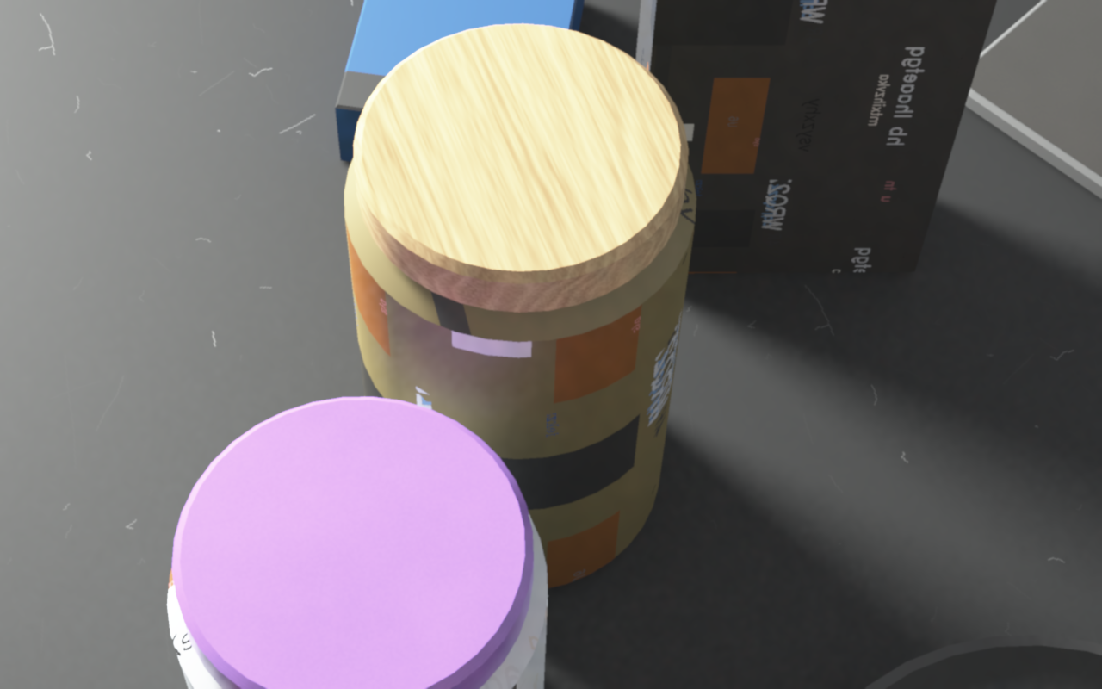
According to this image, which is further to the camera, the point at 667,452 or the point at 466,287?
the point at 667,452

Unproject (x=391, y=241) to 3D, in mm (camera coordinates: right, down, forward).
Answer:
(-36, -23, 437)

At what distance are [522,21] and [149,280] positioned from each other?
0.147 metres

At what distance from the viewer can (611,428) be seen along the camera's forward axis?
0.486m

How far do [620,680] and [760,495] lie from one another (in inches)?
2.87

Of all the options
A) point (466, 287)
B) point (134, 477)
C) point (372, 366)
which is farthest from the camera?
point (134, 477)

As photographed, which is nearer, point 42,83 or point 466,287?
point 466,287

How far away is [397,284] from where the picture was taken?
44.6 cm

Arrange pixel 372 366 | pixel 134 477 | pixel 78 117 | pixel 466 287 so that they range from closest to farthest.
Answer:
1. pixel 466 287
2. pixel 372 366
3. pixel 134 477
4. pixel 78 117

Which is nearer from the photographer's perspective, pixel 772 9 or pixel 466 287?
pixel 466 287

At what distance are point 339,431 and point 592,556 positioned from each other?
11.7 centimetres

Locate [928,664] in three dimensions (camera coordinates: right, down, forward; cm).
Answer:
(9.8, 8.3, 50.2)

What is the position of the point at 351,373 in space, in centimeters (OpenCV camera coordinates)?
(-6.1, 0.9, 59.2)

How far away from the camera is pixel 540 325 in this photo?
1.445ft

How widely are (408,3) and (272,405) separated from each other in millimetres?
146

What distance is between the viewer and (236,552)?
0.431 m

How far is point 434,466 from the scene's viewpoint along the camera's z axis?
444 mm

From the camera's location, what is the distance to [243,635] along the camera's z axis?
1.377 feet

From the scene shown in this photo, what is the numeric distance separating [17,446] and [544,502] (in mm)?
172

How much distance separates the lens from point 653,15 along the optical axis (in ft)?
1.706

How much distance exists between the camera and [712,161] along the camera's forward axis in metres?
0.568

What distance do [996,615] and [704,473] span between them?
0.305 ft

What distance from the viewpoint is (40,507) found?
564 millimetres
